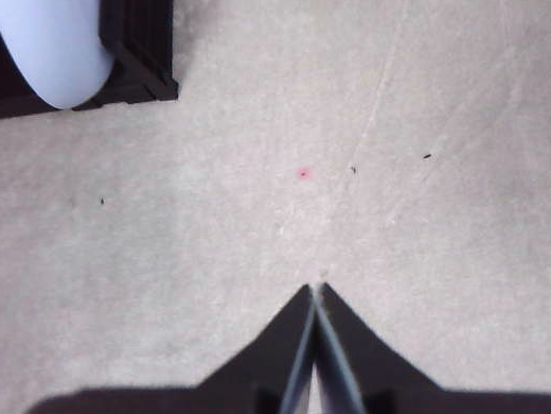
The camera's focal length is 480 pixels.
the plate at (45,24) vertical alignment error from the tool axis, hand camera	Up: 7 cm
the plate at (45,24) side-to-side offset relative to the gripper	Left: 15 cm
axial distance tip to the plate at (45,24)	16 cm
